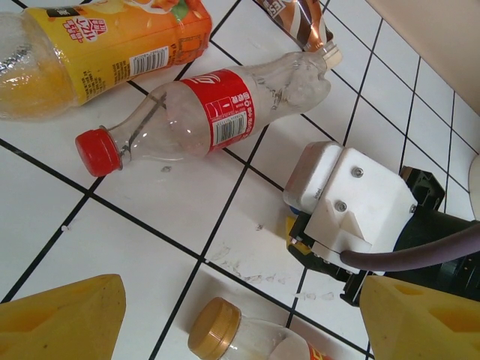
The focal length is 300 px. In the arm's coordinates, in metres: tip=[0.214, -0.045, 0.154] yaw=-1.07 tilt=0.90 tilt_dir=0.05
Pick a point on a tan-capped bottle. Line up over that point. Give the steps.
Tan-capped bottle: pixel (217, 330)
Spot straight below the gripper: (144, 284)
Gap right in the picture ≈ 0.041 m
Gap up in the picture ≈ -0.028 m
Picture right, in the arm's axes = (cos(yaw), sin(yaw)) = (cos(-1.07), sin(-1.07)) = (0.480, -0.877)
Picture up, in the arm's axes = (-sin(yaw), cos(yaw)) = (0.877, 0.480)
Move = gap right · picture right + gap up · picture up = 0.041 · (0.480, -0.877) + (-0.028) · (0.877, 0.480) = (-0.005, -0.049) m
New position = tip + move = (0.214, -0.045) + (-0.005, -0.049) = (0.209, -0.094) m
Length of the move = √((-0.005)² + (-0.049)²) = 0.049 m
Lined up to begin with (within 0.02 m)? 0.049 ≥ 0.02, so no
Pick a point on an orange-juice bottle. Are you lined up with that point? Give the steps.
Orange-juice bottle: pixel (97, 45)
Spot straight below the gripper: (144, 284)
Gap right in the picture ≈ -0.056 m
Gap up in the picture ≈ 0.147 m
Picture right, in the arm's axes = (cos(yaw), sin(yaw)) = (cos(-1.07), sin(-1.07)) = (0.480, -0.877)
Picture up, in the arm's axes = (-sin(yaw), cos(yaw)) = (0.877, 0.480)
Move = gap right · picture right + gap up · picture up = -0.056 · (0.480, -0.877) + 0.147 · (0.877, 0.480) = (0.102, 0.120) m
New position = tip + move = (0.214, -0.045) + (0.102, 0.120) = (0.316, 0.075) m
Length of the move = √(0.102² + 0.120²) = 0.157 m
Lined up (within 0.02 m)? 0.157 ≥ 0.02, so no
